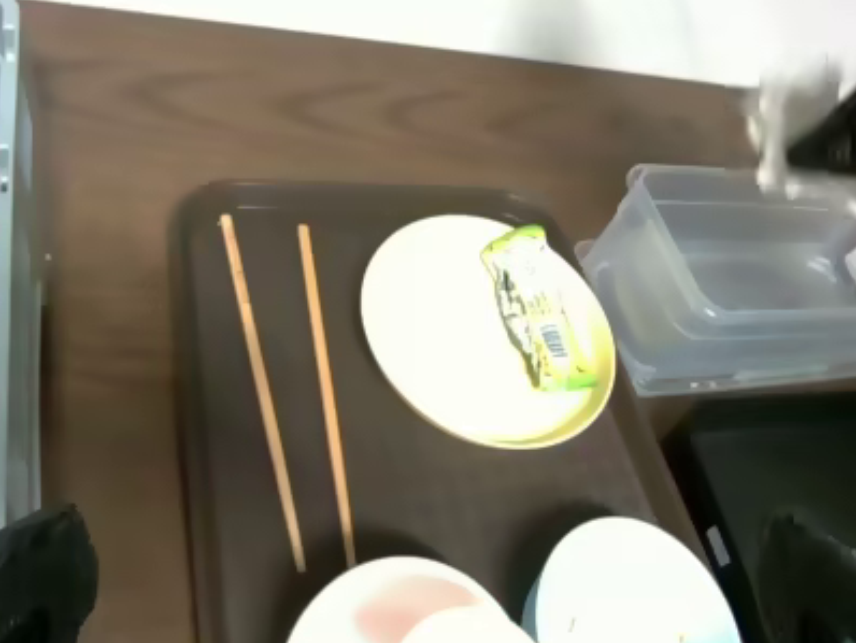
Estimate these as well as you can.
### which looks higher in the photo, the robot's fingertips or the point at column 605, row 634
The robot's fingertips.

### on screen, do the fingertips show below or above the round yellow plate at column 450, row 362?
Below.

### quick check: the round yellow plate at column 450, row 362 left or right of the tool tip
Right.

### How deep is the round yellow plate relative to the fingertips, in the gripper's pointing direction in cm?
About 32.8 centimeters.

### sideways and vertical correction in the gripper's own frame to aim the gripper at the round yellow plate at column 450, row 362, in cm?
Right by 2.0 centimeters, down by 17.1 centimeters.

